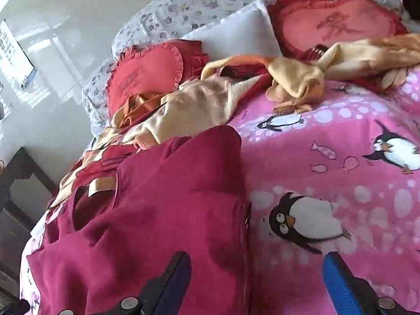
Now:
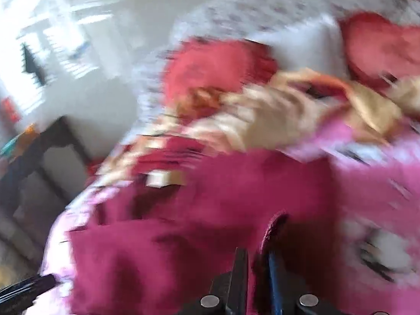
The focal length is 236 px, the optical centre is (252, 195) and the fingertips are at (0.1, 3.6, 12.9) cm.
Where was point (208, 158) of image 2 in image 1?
[132, 158]
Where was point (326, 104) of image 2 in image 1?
[248, 84]
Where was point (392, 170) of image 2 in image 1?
[312, 132]
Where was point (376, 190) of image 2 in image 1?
[294, 156]
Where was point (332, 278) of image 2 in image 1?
[249, 259]
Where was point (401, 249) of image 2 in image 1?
[329, 214]
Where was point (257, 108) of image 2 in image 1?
[177, 101]
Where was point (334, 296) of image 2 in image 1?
[256, 279]
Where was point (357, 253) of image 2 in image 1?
[274, 227]
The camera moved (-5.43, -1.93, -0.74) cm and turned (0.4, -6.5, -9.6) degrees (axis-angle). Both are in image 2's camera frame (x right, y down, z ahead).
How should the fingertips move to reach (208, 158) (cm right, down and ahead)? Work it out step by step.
Same point in image 1: (132, 158)
Lens distortion: too large to triangulate
Depth by eye: about 28.3 cm
Right of the camera = (x - centre x) * depth / focal length = (208 - 252) * 28.3 / 236 = -5.3 cm
Down from the camera = (y - centre y) * depth / focal length = (158 - 195) * 28.3 / 236 = -4.4 cm
Offset = (right, down, depth) - fingertips = (-5.3, -4.4, 28.3) - (0.1, 3.6, 12.9) = (-5.4, -8.0, 15.4) cm
Between the fingers? no
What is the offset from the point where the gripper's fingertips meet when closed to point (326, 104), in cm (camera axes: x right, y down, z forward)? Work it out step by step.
Same point in image 1: (248, 84)
Lens distortion: too large to triangulate
Depth by eye: about 30.6 cm
Right of the camera: about 10.6 cm
Down from the camera: about -12.8 cm
Offset = (right, down, depth) - fingertips = (10.6, -12.8, 30.6) - (0.1, 3.6, 12.9) = (10.5, -16.4, 17.7) cm
Between the fingers? no
